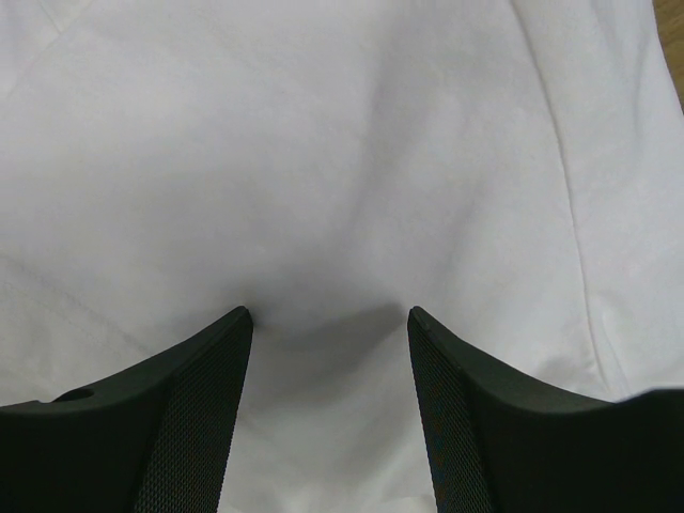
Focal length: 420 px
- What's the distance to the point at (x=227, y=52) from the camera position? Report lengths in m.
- 0.129 meters
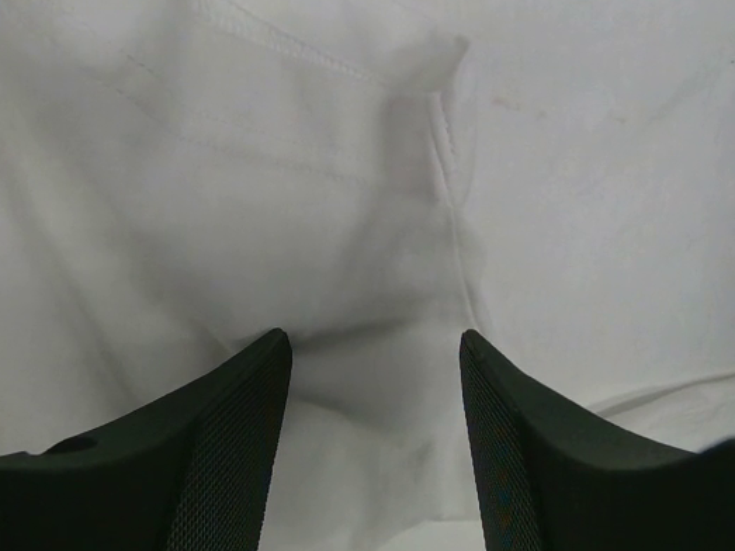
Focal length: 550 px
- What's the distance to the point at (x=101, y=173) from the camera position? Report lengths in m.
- 0.126 meters
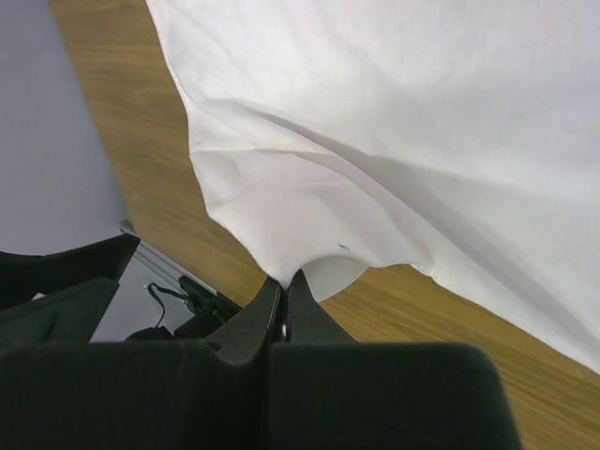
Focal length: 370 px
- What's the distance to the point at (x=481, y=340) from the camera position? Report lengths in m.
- 0.233 meters
